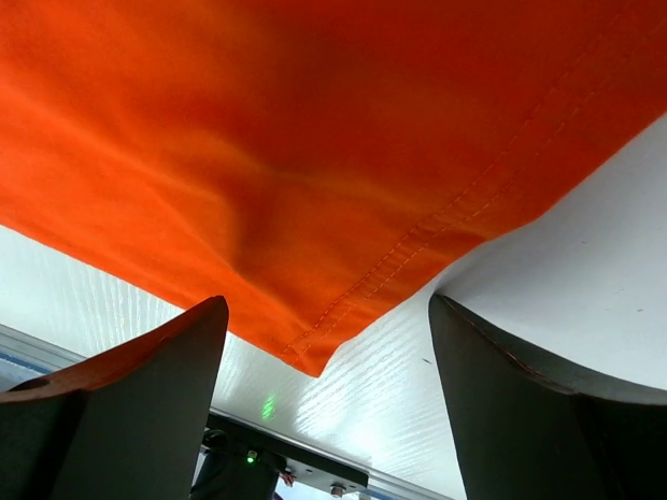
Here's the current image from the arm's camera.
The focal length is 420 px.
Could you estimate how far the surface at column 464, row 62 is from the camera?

Looks like 8.7 centimeters.

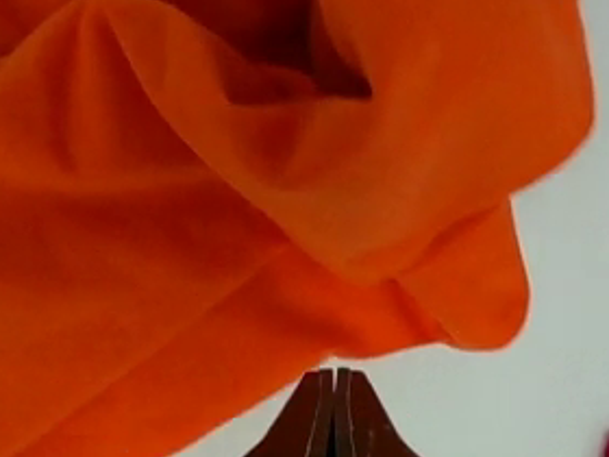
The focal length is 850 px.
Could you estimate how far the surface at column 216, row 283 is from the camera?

Looks like 20.6 centimeters.

